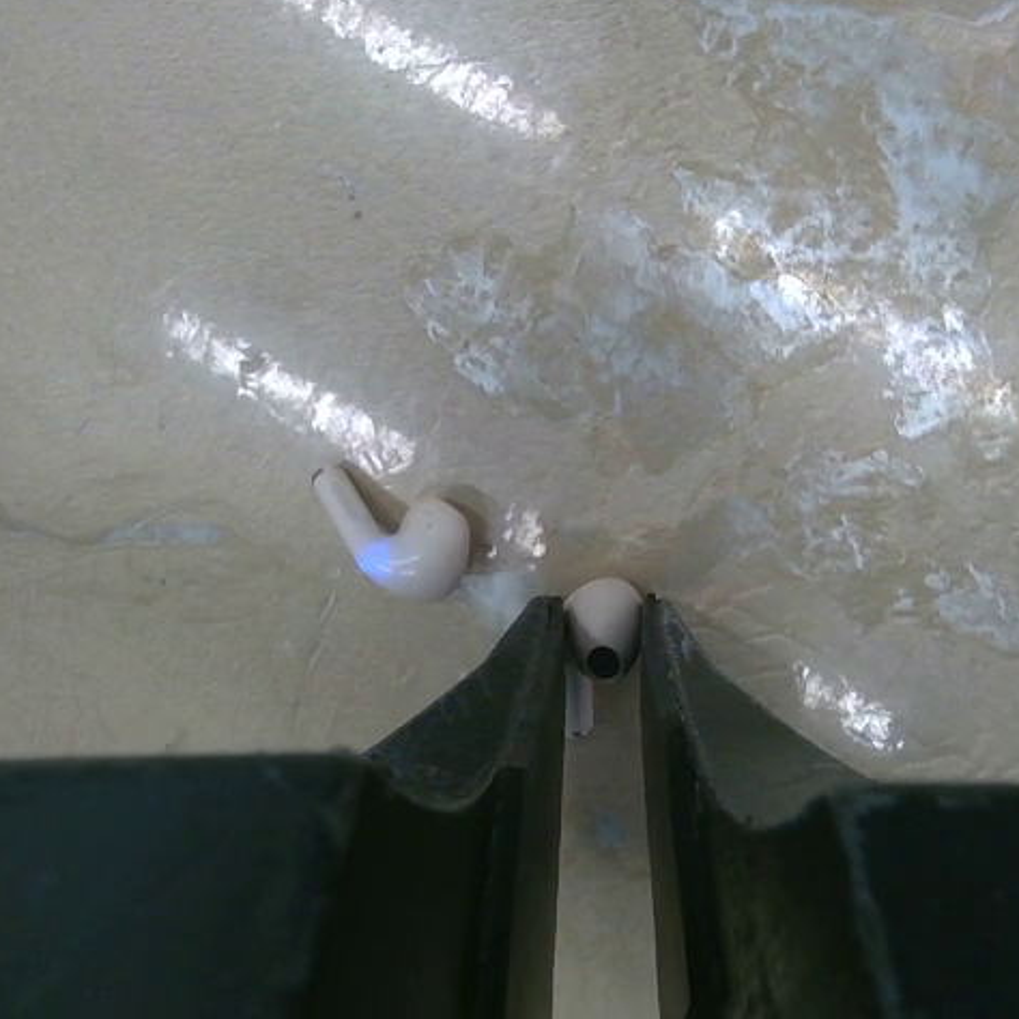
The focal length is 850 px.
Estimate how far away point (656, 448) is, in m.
0.148
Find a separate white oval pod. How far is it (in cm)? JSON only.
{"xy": [415, 562], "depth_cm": 14.5}
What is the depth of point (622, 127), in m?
0.138
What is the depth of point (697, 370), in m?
0.145
